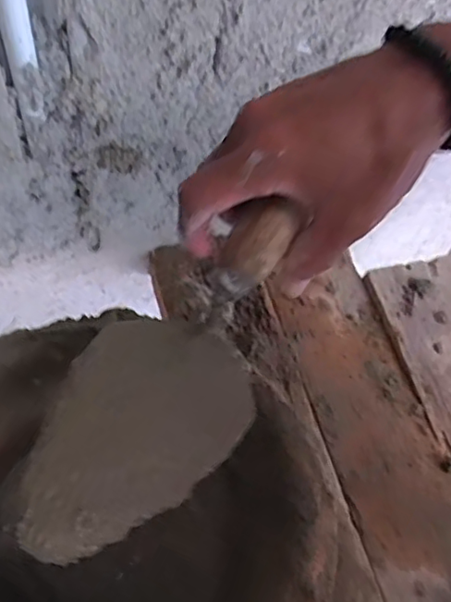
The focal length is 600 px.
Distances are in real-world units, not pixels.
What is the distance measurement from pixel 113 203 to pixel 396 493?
40.6 cm

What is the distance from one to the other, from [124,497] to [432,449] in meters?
0.44

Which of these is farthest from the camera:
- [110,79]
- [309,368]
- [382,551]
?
[309,368]

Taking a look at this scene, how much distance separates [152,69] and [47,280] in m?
0.29

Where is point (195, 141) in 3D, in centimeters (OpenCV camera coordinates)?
(-3.1, -15.5, 57.8)

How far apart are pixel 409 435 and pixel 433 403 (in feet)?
0.15

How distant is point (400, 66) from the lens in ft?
0.88

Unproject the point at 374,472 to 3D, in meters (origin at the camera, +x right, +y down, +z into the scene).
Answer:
(0.148, 0.172, 0.611)

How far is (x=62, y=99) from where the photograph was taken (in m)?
0.49

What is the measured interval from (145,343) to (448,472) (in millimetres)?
431

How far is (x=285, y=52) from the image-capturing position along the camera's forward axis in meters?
0.52

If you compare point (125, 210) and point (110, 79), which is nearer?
point (110, 79)

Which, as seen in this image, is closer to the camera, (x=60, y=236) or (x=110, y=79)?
(x=110, y=79)

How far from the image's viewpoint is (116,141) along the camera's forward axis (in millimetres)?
544

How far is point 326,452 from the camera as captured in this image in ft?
1.99

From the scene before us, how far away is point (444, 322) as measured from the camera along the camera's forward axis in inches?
27.04

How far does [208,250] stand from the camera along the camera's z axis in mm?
301

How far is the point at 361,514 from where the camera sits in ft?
1.93

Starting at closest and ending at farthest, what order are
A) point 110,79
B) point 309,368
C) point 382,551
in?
point 110,79, point 382,551, point 309,368

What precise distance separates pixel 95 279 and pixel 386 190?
0.50 meters

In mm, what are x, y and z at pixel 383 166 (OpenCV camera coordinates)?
(67, -58, 265)

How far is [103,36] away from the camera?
44.5 centimetres
